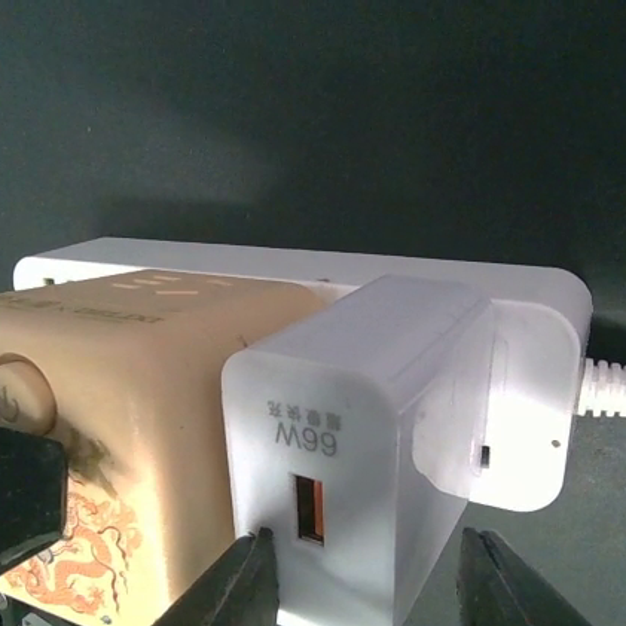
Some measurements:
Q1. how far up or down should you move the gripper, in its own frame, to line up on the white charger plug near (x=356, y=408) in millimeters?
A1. 34 mm up

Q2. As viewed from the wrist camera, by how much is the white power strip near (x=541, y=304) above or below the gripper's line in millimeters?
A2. 33 mm up

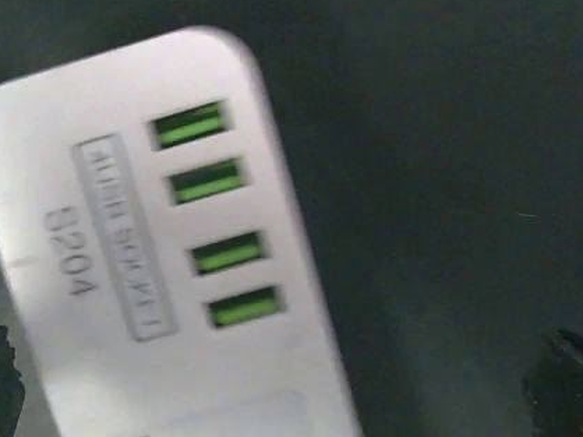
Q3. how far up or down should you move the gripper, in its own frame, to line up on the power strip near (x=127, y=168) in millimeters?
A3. 34 mm up

